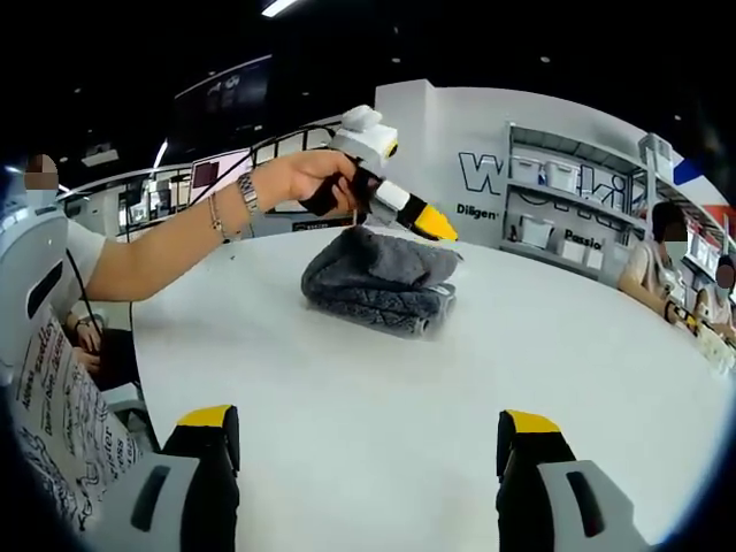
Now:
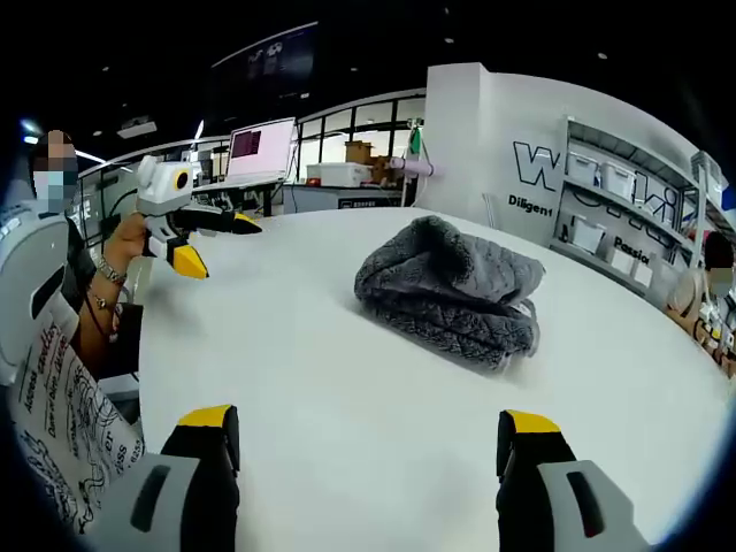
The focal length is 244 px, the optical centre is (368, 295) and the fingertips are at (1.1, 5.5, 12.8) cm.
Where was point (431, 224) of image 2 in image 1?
[354, 231]
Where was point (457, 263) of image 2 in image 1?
[371, 256]
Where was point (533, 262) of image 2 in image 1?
[444, 251]
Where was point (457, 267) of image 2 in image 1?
[372, 258]
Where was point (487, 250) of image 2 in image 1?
[395, 243]
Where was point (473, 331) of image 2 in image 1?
[390, 305]
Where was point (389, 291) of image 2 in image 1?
[327, 286]
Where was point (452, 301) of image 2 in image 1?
[375, 287]
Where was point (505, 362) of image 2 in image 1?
[420, 326]
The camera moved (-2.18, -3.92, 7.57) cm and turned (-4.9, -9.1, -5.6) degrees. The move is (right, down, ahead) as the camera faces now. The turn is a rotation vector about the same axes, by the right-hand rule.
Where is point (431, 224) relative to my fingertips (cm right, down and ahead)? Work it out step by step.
In image 1: (354, 231)
Lens distortion: too large to triangulate
Depth ≈ 22.4 cm
Right of the camera ≈ 6.2 cm
Down from the camera ≈ -6.8 cm
From the fingertips = (right, down, depth) - fingertips = (6.2, -6.8, 22.4) - (1.1, 5.5, 12.8) = (5.1, -12.3, 9.6) cm
Between the fingers? no
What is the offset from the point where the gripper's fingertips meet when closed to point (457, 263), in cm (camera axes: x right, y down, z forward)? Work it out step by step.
In image 1: (371, 256)
Lens distortion: too large to triangulate
Depth ≈ 19.3 cm
Right of the camera ≈ 7.4 cm
Down from the camera ≈ -2.6 cm
From the fingertips = (right, down, depth) - fingertips = (7.4, -2.6, 19.3) - (1.1, 5.5, 12.8) = (6.3, -8.1, 6.5) cm
Between the fingers? no
